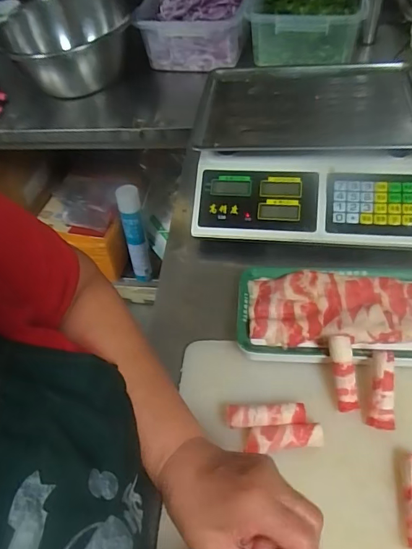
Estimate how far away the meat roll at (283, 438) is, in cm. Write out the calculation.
Edge pixels: (244, 442), (323, 435)
Real span ≈ 7.7 cm
Span in the image = √((323 − 244)² + (442 − 435)²) = 79 px
Focal length ≈ 430 px
Distance = focal length × real span ÷ span in the image = 430 × 7.7 ÷ 79 = 41.9 cm
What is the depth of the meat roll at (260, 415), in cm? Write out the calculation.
Edge pixels: (225, 417), (306, 413)
Real span ≈ 8.1 cm
Span in the image = √((306 − 225)² + (417 − 413)²) = 81 px
Distance = focal length × real span ÷ span in the image = 430 × 8.1 ÷ 81 = 43.0 cm
